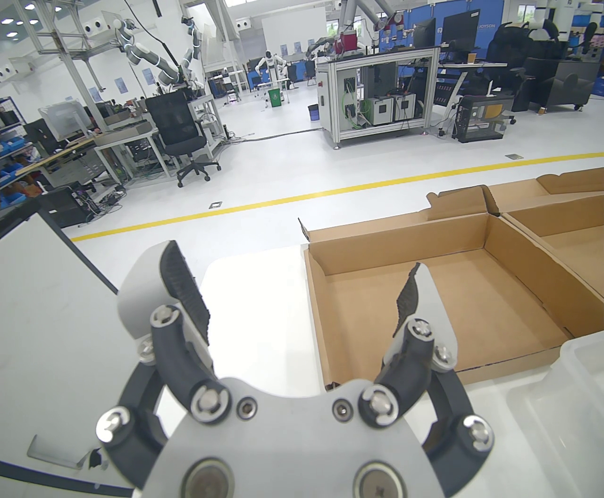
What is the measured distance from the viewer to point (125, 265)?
1.79 meters

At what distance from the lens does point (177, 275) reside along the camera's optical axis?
3.84 inches

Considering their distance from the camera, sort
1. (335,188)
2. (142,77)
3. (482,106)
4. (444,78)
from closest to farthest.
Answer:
(335,188) < (482,106) < (444,78) < (142,77)

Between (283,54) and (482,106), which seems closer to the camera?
(482,106)

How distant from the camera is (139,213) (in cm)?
250.5

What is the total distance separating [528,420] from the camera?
20.0 cm

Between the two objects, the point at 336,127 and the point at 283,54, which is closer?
the point at 336,127

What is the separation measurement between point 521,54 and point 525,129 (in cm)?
83.6

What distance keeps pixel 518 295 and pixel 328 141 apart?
3.23 m

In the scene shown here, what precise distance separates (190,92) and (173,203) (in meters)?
1.76

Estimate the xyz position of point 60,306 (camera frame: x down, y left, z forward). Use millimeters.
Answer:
(98, 422, 379)

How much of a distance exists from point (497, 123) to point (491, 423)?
11.514 feet

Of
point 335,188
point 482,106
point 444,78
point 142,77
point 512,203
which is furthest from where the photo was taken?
point 142,77

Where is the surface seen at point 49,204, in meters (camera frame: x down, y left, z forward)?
(-0.566, 2.929, 2.489)

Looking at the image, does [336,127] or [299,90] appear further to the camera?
[299,90]

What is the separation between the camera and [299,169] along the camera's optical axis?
258.2 cm

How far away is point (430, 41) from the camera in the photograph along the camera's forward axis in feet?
8.16

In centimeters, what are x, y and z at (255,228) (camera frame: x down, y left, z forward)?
(-19.0, 31.9, 184.6)

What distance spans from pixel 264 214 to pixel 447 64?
2.67 metres

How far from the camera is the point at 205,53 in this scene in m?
4.86

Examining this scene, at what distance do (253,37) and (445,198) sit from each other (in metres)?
6.99

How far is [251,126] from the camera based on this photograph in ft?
14.29

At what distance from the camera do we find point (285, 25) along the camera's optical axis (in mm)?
4853
